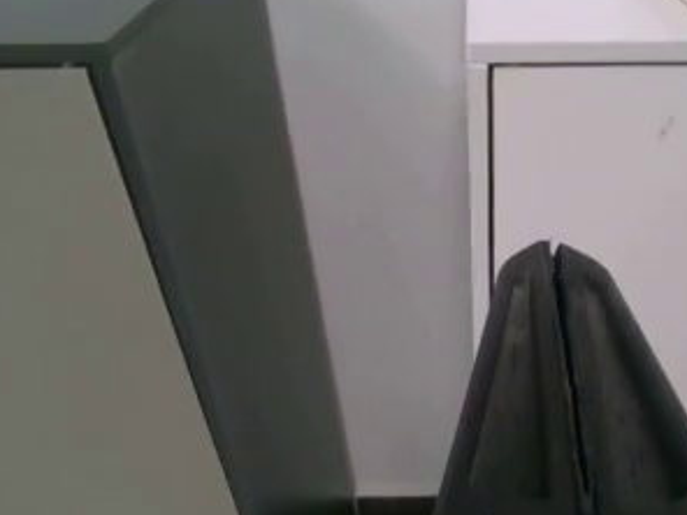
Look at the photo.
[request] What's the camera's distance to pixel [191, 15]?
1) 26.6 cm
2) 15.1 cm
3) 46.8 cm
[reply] 3
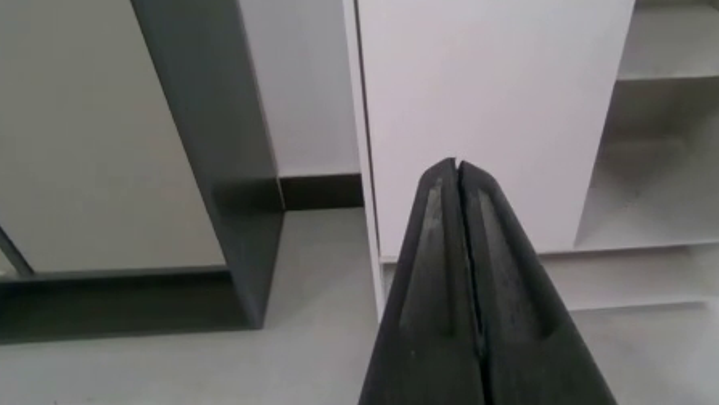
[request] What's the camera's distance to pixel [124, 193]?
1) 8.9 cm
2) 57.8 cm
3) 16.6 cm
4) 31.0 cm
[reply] 2
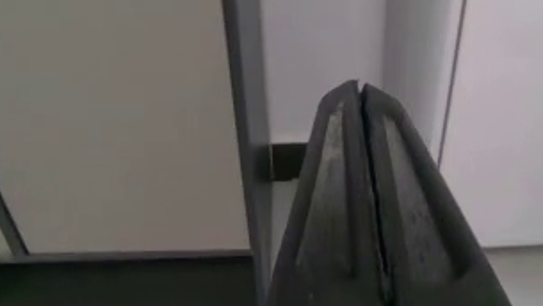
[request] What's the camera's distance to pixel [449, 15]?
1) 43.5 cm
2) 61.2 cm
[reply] 1
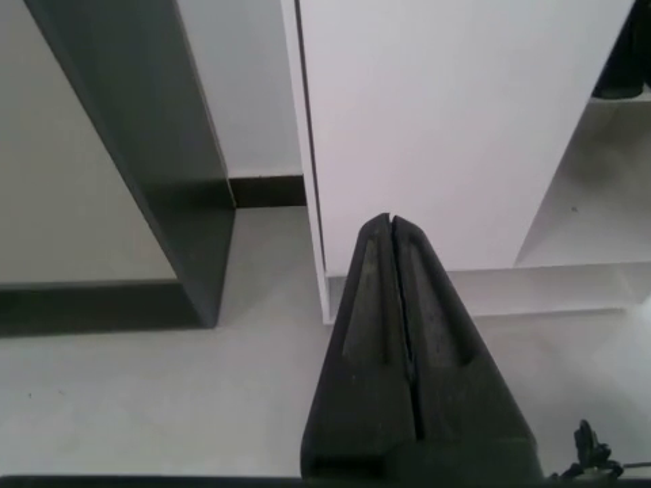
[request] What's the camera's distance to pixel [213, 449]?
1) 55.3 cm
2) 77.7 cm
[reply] 1
